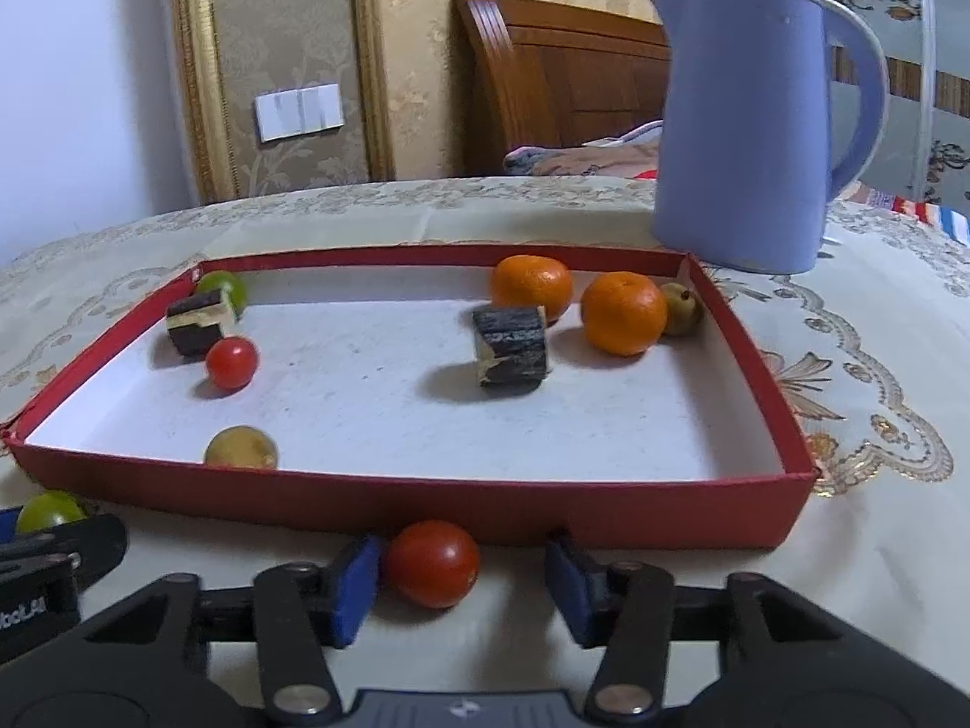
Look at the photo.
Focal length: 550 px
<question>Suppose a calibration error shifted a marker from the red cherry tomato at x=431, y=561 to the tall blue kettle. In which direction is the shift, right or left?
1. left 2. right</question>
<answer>2. right</answer>
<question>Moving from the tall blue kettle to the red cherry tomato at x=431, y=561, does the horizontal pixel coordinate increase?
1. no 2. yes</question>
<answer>1. no</answer>
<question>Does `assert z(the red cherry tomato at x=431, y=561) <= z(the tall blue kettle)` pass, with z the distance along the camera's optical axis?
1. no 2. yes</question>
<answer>2. yes</answer>
